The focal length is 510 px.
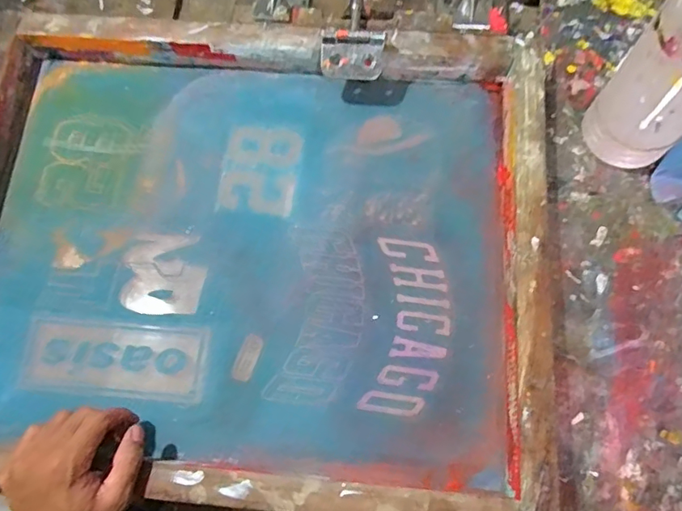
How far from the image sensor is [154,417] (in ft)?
1.422

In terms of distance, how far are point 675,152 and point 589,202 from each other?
9.9cm

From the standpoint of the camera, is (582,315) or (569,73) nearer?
(582,315)

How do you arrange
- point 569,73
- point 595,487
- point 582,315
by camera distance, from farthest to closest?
point 569,73
point 582,315
point 595,487

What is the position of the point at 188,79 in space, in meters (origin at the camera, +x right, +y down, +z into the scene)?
(-0.165, -0.183, 0.563)

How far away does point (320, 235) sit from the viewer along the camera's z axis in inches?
19.58

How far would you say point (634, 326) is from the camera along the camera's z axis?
0.469m

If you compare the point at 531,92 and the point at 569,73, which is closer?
the point at 531,92

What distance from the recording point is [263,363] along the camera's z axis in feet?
1.473

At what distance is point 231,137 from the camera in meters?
0.531

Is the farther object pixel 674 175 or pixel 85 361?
pixel 674 175

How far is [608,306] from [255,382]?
0.331 m

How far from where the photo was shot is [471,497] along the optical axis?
37.4 cm

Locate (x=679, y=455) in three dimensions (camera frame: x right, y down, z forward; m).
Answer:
(0.289, 0.174, 0.432)

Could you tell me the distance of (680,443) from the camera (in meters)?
0.434

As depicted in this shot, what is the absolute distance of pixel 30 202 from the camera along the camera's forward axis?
0.520m

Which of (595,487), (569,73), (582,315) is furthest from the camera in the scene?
(569,73)

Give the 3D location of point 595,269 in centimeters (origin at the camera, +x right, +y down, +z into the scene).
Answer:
(23.7, 1.7, 49.0)

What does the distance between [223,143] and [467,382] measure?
1.091 ft

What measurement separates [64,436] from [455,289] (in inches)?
13.73

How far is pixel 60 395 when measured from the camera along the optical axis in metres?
0.440

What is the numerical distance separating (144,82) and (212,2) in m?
0.142

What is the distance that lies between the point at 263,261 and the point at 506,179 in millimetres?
245
